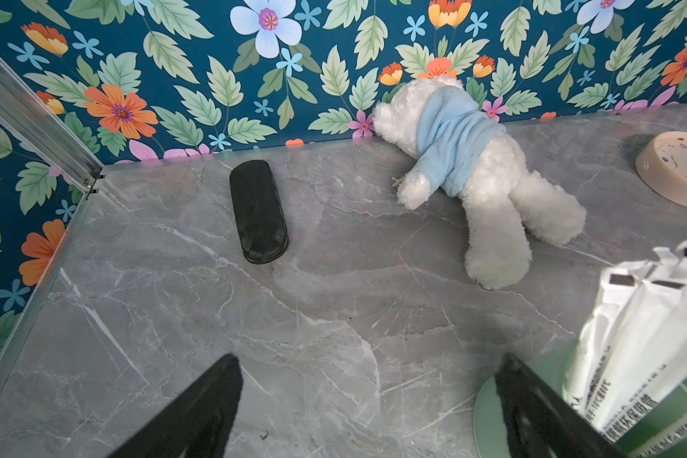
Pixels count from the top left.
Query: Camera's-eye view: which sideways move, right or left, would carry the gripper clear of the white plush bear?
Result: left
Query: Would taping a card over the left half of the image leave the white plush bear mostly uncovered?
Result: yes
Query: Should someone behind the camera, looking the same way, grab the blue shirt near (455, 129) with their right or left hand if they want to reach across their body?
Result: left
